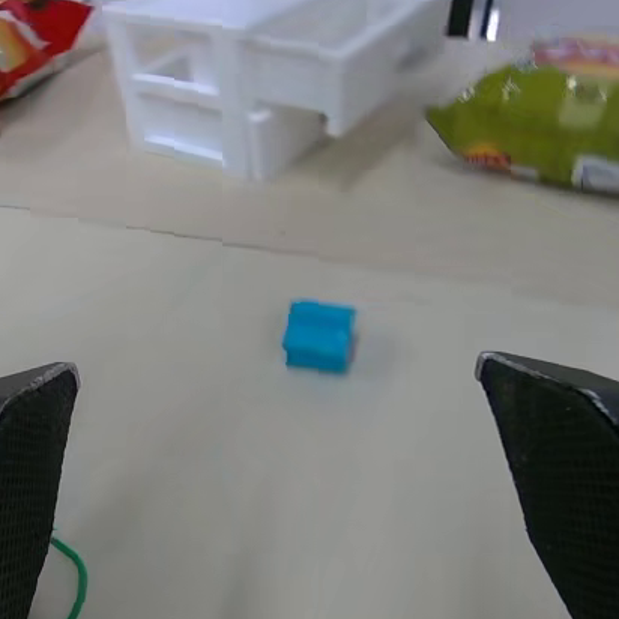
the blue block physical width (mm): 30
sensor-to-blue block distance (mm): 257
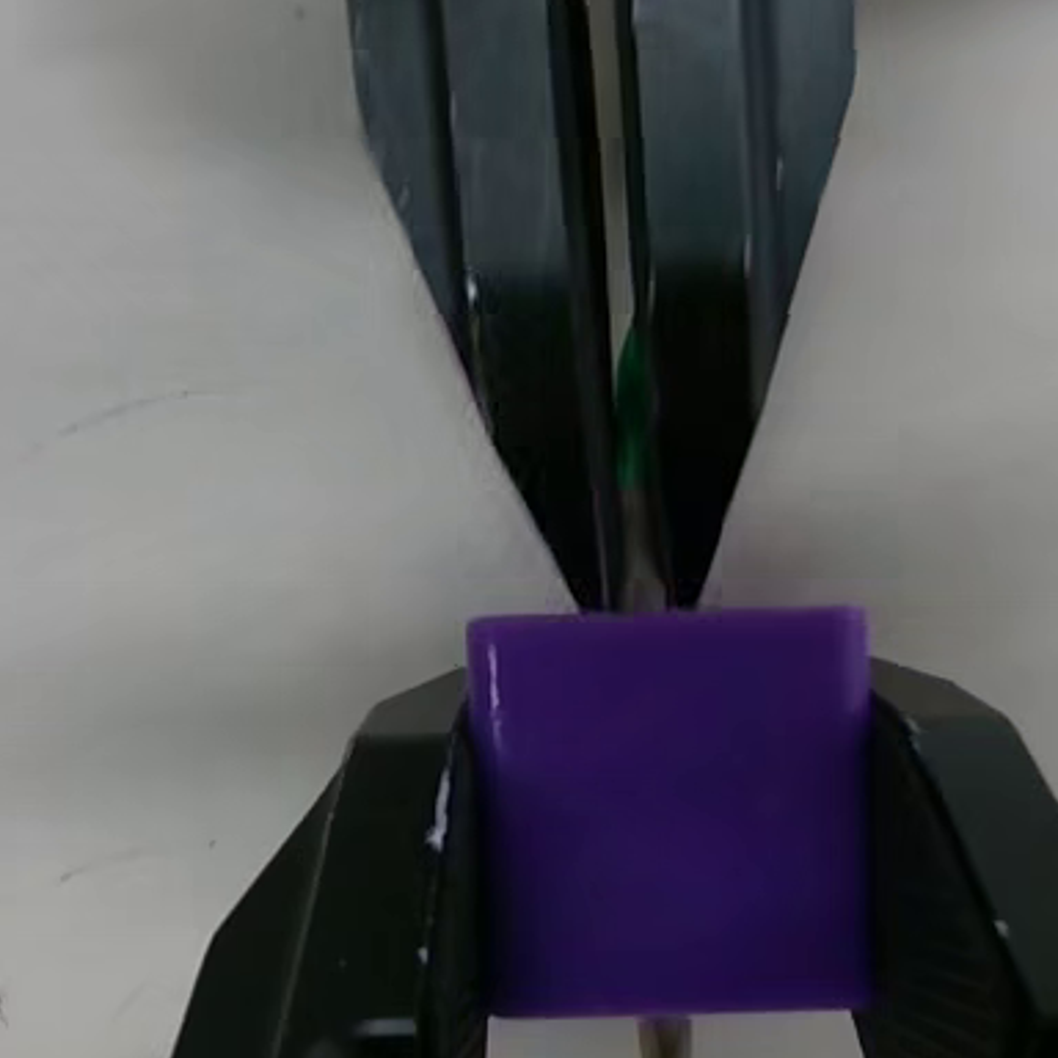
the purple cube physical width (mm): 27
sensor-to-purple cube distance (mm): 78
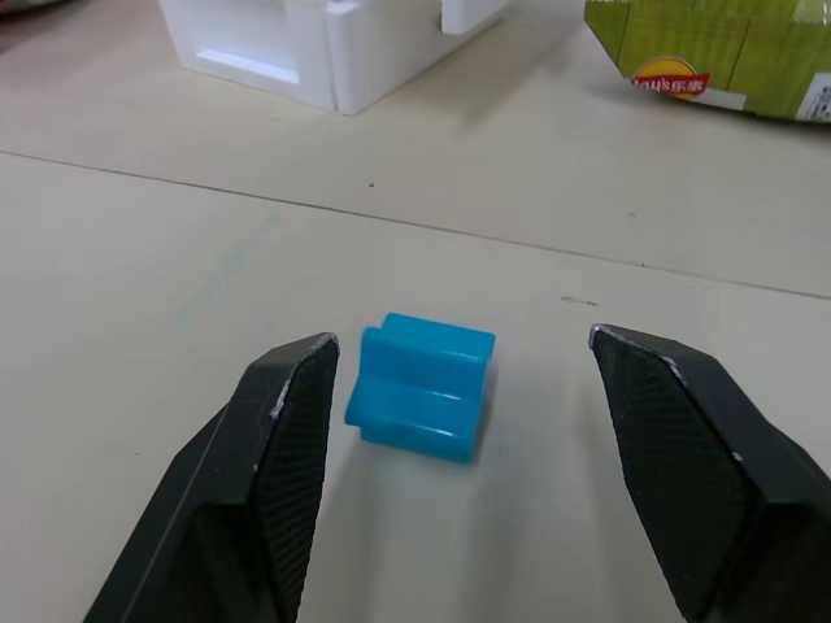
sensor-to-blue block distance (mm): 116
